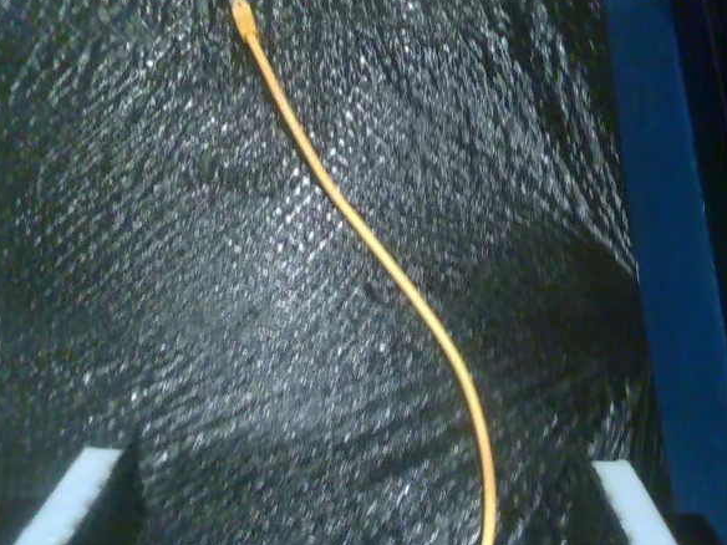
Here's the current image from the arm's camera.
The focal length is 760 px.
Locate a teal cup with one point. not in view
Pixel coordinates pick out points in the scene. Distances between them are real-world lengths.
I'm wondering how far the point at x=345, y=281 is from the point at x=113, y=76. 201 mm
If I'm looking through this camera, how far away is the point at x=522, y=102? 518 mm
